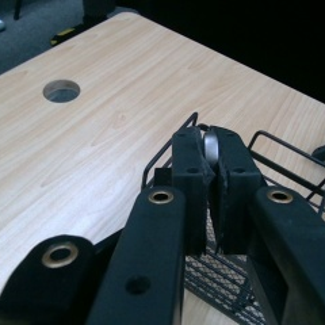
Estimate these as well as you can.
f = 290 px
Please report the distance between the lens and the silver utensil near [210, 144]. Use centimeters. 10.5 cm
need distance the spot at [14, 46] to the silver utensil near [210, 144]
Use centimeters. 173.3 cm
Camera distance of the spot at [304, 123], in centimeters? 42.7 cm
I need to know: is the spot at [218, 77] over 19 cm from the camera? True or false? True
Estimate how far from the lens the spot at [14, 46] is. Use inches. 60.9 in
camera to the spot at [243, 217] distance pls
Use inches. 3.4 in
